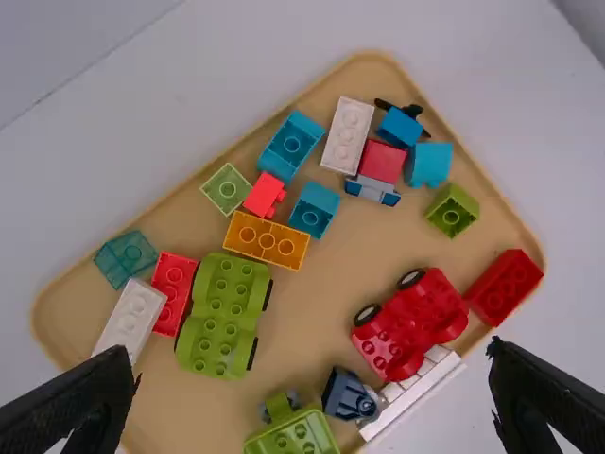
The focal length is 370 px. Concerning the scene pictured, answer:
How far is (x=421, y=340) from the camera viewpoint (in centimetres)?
30.1

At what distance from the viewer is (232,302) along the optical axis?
0.960 feet

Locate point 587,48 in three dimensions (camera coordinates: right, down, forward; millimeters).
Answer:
(276, -181, 365)

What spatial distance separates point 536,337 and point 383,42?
1.017 ft

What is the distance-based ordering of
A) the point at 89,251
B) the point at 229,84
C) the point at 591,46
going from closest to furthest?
the point at 89,251 → the point at 229,84 → the point at 591,46

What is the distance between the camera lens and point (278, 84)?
33.2 centimetres

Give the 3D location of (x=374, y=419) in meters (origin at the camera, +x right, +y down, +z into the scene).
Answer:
(0.049, 0.144, 0.280)

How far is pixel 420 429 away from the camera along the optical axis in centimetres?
32.4

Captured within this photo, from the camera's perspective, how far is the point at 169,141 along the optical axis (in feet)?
1.05

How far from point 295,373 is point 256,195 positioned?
6.07 inches

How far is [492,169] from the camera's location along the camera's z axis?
13.62 inches

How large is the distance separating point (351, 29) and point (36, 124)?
0.953ft

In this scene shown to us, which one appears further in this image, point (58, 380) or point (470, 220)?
point (470, 220)

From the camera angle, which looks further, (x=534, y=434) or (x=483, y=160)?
(x=483, y=160)

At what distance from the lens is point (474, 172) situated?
0.34 m

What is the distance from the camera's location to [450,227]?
323 millimetres

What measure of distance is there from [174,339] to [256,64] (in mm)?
250

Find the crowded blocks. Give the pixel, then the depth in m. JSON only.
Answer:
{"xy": [267, 241], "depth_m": 0.299}
